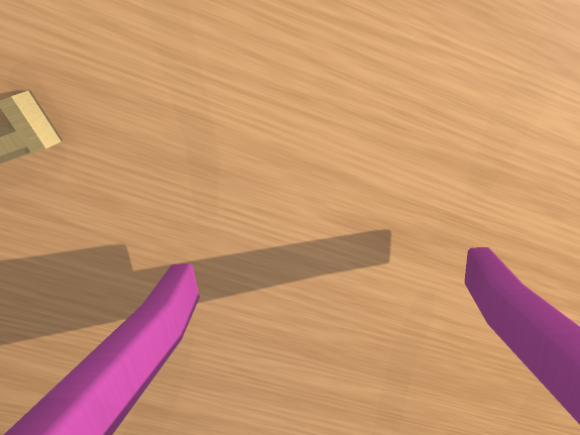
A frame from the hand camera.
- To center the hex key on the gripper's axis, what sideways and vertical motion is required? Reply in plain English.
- In the plane perpendicular to the gripper's axis, the tool must move to align with the hex key by 8.6 centimetres to the left and 4.4 centimetres up.
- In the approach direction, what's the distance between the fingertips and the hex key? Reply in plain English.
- The forward offset of the hex key from the gripper's fingertips along the gripper's pointing direction is 1.0 centimetres.
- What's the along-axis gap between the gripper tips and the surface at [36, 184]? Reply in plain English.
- The fingertips would draw even with the surface at [36, 184] after a forward move of 1.9 centimetres.
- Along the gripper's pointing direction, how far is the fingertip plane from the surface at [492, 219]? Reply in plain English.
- Projected onto the approach axis, the distance from the fingertips to the surface at [492, 219] comes to 2.0 centimetres.
